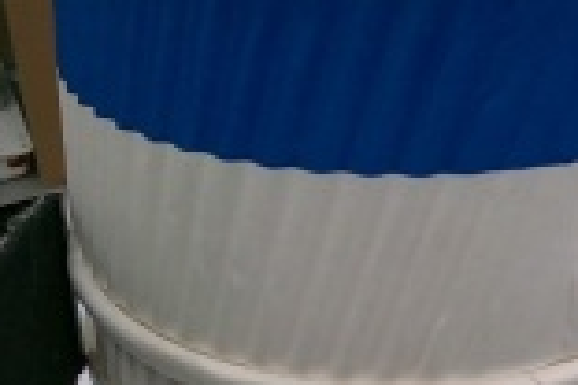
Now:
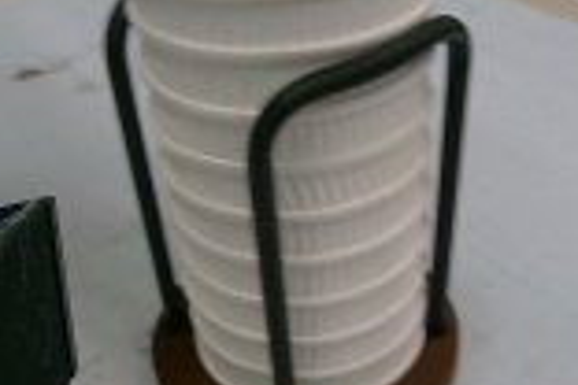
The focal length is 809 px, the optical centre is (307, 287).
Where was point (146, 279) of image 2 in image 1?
out of view
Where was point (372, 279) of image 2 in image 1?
out of view
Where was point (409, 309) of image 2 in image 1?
out of view
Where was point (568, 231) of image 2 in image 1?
out of view
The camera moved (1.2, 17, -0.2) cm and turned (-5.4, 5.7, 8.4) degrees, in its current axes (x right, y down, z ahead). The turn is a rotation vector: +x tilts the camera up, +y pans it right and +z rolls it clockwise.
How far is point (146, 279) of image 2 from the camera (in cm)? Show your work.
Same point in image 1: out of view, so can't triangulate
Estimated depth ≈ 32.5 cm
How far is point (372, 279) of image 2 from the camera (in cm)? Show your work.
Same point in image 1: out of view, so can't triangulate
Estimated depth ≈ 22.6 cm
